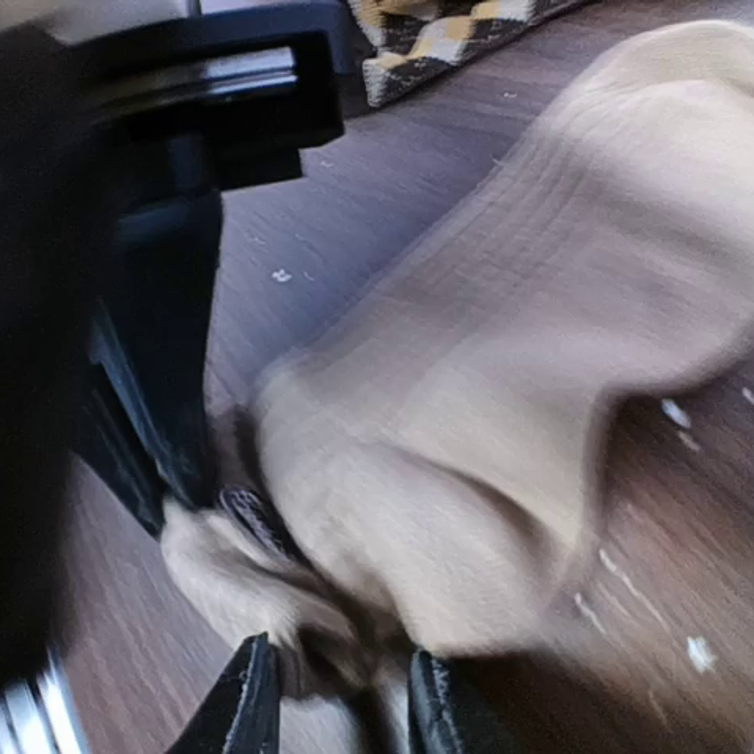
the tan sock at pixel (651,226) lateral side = right
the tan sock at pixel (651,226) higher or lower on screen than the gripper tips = higher
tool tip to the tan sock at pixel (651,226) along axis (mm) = 43
